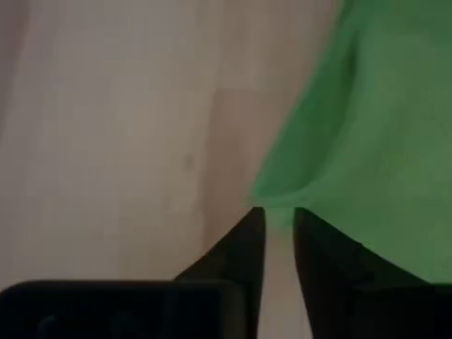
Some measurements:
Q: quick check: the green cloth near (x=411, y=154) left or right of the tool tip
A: Right.
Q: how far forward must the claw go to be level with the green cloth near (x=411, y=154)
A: 0.079 m.
